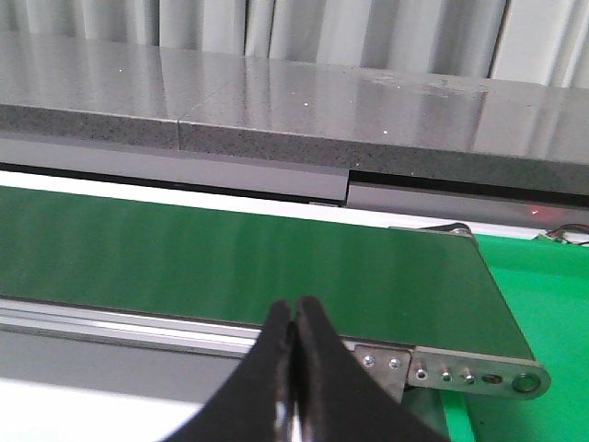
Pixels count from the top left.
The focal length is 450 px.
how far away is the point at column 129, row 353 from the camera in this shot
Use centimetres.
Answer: 35.6 cm.
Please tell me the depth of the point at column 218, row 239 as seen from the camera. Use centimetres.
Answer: 37.8 cm.
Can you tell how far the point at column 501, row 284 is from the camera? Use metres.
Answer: 0.469 m.
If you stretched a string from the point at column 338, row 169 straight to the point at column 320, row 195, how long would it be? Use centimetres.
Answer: 4.5 cm.
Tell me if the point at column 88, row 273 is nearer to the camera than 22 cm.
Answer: No.
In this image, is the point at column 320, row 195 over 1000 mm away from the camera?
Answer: No.
